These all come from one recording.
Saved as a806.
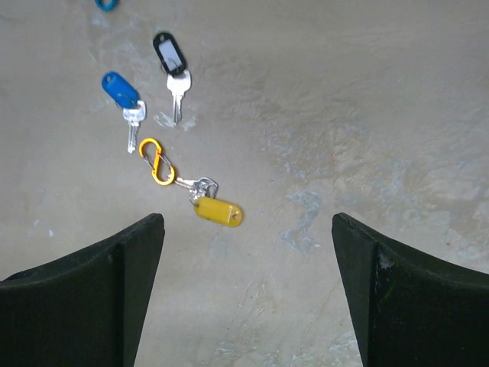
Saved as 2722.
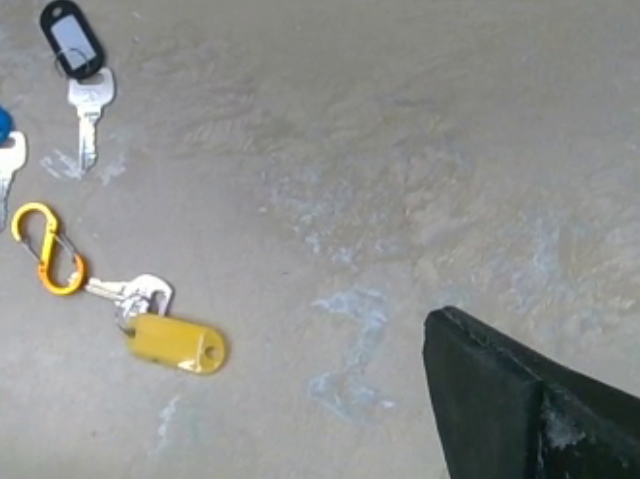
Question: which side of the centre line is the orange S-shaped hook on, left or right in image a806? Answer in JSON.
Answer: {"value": "left"}

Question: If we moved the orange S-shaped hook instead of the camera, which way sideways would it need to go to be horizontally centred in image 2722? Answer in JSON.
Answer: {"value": "right"}

